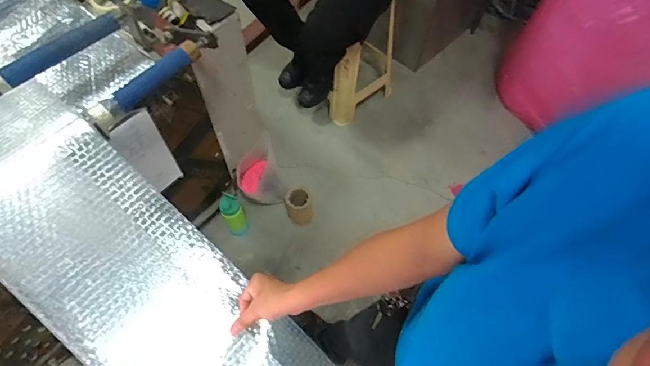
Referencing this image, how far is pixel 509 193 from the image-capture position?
248mm

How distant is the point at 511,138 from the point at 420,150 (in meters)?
0.397

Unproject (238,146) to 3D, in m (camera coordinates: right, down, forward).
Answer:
(-0.289, -0.122, 1.216)

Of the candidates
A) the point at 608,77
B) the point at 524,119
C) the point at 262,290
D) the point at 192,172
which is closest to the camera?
the point at 262,290

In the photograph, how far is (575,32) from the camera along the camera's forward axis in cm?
128.7

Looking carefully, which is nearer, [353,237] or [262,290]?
[262,290]

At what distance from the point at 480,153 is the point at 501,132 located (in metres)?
0.142

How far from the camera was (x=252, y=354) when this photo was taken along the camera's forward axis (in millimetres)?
538

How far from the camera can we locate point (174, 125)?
891 millimetres

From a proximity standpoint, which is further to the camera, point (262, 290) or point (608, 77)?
point (608, 77)

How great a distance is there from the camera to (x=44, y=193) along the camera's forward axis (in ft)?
1.762

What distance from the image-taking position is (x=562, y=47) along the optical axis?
4.421ft

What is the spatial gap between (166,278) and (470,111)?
1.533m

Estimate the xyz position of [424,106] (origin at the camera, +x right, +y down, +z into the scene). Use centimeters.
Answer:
(46.1, -35.7, 168.5)

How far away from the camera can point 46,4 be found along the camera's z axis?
0.849m

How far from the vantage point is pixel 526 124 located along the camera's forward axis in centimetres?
162.2

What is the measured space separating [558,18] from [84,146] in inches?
57.72

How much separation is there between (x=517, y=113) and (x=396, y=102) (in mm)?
533

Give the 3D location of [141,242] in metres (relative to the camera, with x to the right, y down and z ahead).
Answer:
(-0.278, 0.090, 0.551)

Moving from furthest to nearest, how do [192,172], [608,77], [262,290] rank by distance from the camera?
1. [608,77]
2. [192,172]
3. [262,290]

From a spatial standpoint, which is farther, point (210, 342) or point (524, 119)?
point (524, 119)

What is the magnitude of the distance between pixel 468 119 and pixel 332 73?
2.205ft

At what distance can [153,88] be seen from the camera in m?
0.652
